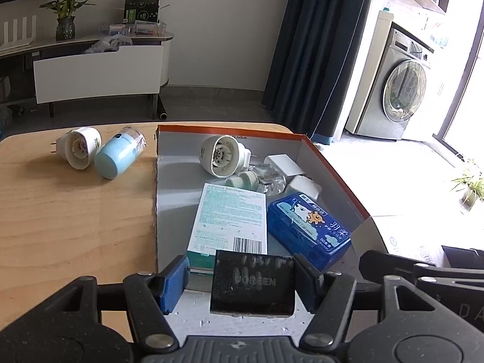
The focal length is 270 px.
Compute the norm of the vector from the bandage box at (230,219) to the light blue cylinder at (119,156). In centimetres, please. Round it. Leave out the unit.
16

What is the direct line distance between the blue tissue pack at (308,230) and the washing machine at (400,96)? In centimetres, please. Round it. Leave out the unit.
183

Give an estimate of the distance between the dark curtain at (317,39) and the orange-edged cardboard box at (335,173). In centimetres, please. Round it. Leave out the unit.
118

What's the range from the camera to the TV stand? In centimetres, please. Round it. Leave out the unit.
96

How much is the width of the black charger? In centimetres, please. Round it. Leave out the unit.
4

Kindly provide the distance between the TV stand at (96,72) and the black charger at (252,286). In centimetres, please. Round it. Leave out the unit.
121

